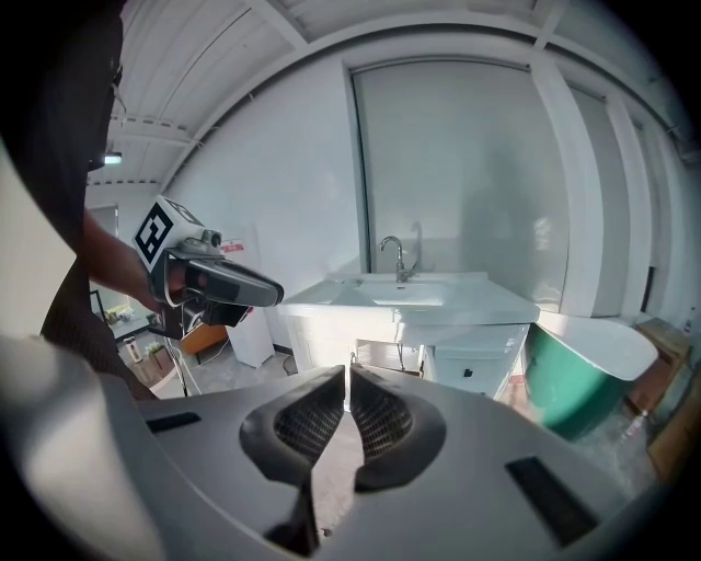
Find the vanity. Give the pixel, then the depth in cm. Answer "not visible" if you can't see it.
(411, 295), 83.9 cm

Is the point at (502, 304) or the point at (269, 265) the nearer one?
the point at (502, 304)

10 cm: is the point at (213, 263) farther than that from the camera? Answer yes or no.
yes

